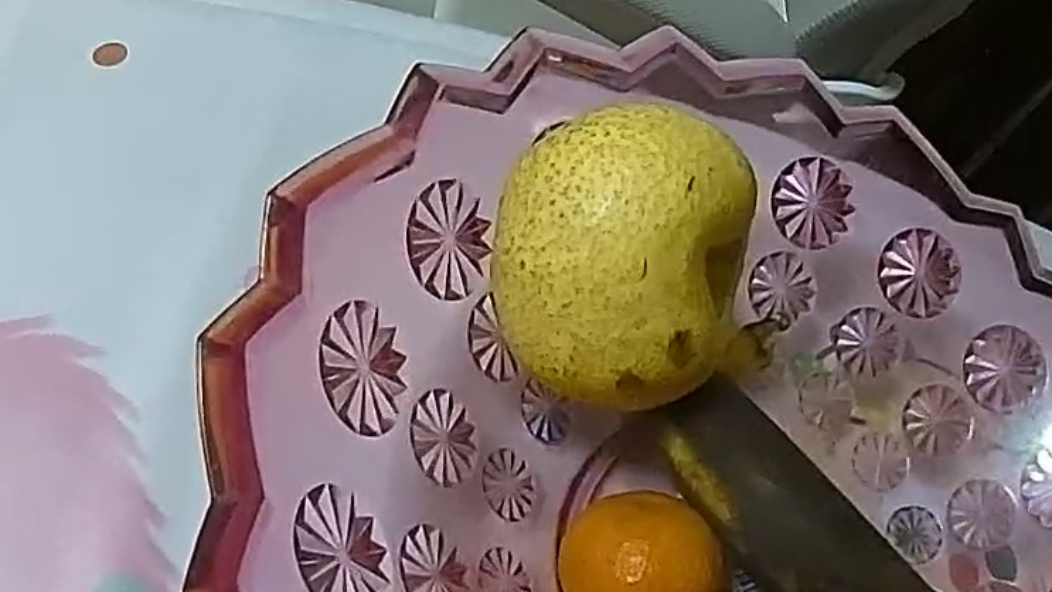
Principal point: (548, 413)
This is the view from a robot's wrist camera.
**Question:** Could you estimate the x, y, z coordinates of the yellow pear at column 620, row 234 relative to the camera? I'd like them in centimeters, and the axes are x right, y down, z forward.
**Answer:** (1.5, -3.9, 17.6)

